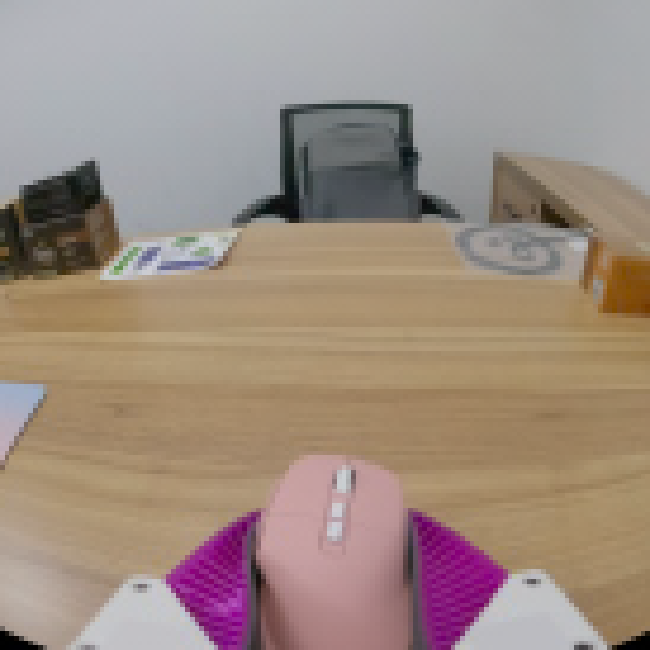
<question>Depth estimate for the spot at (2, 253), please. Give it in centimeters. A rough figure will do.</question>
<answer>~59 cm</answer>
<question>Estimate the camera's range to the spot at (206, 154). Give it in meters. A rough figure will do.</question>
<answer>~1.66 m</answer>
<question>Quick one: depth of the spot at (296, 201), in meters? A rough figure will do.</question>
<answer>~1.31 m</answer>
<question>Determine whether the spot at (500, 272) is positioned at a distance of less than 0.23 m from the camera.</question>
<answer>no</answer>
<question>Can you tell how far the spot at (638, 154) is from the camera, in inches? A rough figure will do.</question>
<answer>~39 in</answer>
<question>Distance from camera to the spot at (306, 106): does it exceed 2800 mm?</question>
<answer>no</answer>
